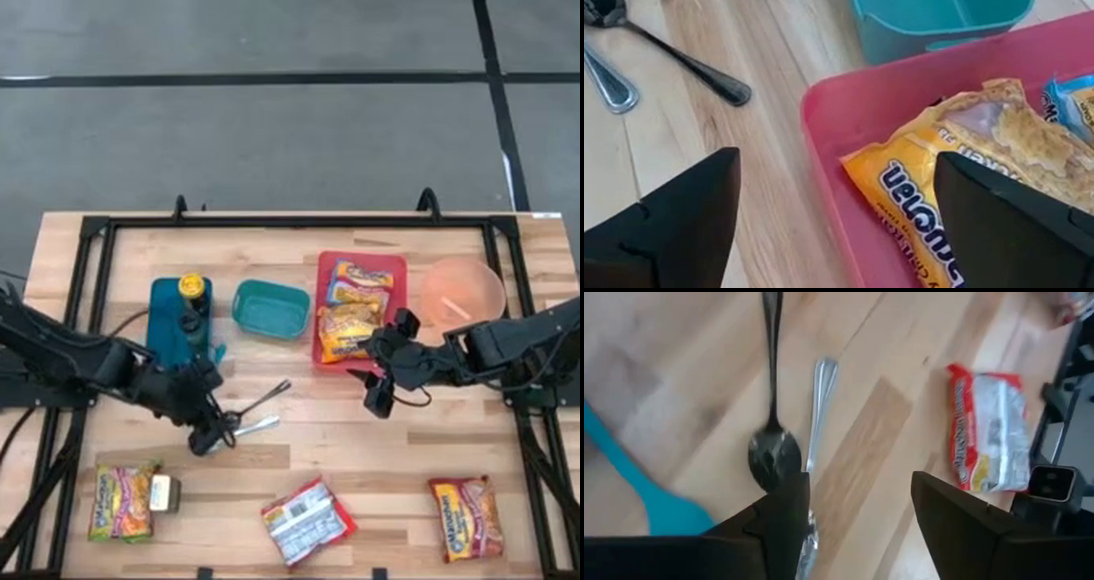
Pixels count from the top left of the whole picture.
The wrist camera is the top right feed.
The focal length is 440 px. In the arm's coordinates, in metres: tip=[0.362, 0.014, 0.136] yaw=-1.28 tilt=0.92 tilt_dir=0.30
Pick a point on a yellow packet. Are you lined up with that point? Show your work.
Yellow packet: pixel (915, 208)
Going straight down, the gripper lands at: (819, 276)
Gap right in the image ≈ 0.048 m
Gap up in the image ≈ 0.027 m
Image right, in the arm's axes = (cos(yaw), sin(yaw)) = (cos(-1.28), sin(-1.28)) = (0.287, -0.958)
Image up, in the arm's axes = (-sin(yaw), cos(yaw)) = (0.958, 0.287)
Move = gap right * image right + gap up * image up = 0.048 * (0.287, -0.958) + 0.027 * (0.958, 0.287) = (0.040, -0.038) m
Target = tip + move = (0.362, 0.014) + (0.040, -0.038) = (0.402, -0.024) m
Length of the move = sqrt(0.040^2 + (-0.038)^2) = 0.055 m
Lined up (within 0.02 m)? 0.055 >= 0.02, so no
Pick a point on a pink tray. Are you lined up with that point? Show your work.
Pink tray: pixel (833, 139)
Going straight down, the gripper lands at: (819, 276)
Gap right in the image ≈ 0.009 m
Gap up in the image ≈ 0.076 m
Image right, in the arm's axes = (cos(yaw), sin(yaw)) = (cos(-1.28), sin(-1.28)) = (0.287, -0.958)
Image up, in the arm's axes = (-sin(yaw), cos(yaw)) = (0.958, 0.287)
Move = gap right * image right + gap up * image up = 0.009 * (0.287, -0.958) + 0.076 * (0.958, 0.287) = (0.075, 0.013) m
Target = tip + move = (0.362, 0.014) + (0.075, 0.013) = (0.437, 0.027) m
Length of the move = sqrt(0.075^2 + 0.013^2) = 0.076 m
Lined up (within 0.02 m)? 0.076 >= 0.02, so no
